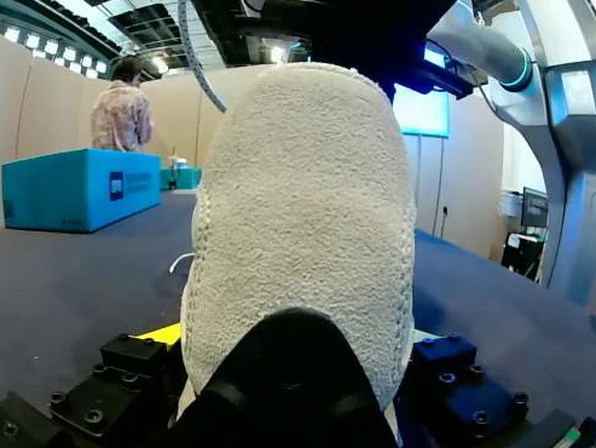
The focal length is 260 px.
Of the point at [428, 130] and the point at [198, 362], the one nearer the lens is the point at [198, 362].
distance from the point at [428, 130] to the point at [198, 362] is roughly 171 cm
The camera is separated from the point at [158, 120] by 217 cm.
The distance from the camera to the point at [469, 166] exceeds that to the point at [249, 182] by 205 cm.
